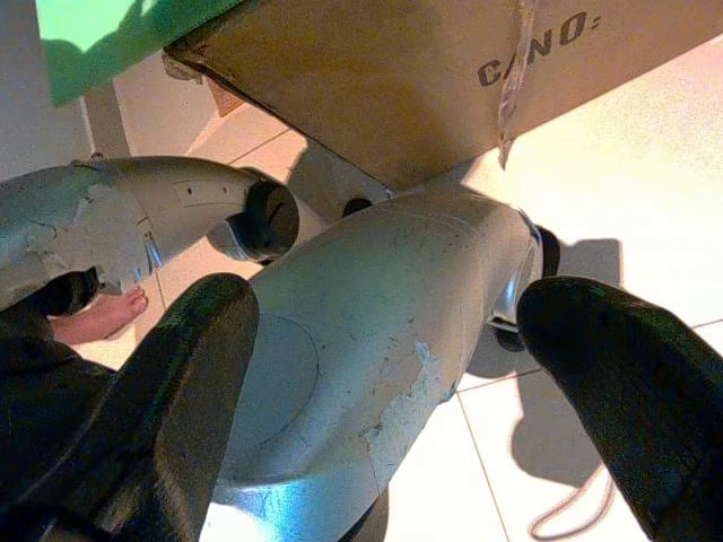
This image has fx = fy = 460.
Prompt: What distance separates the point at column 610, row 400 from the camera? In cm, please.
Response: 7.8 centimetres

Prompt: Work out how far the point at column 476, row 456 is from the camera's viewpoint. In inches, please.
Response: 24.6 inches

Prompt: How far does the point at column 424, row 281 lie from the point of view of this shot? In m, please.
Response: 0.162 metres

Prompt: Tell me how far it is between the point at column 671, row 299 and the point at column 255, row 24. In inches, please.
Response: 21.6 inches

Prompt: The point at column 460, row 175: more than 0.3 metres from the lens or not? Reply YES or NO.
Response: YES

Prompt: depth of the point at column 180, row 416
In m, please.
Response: 0.067 metres

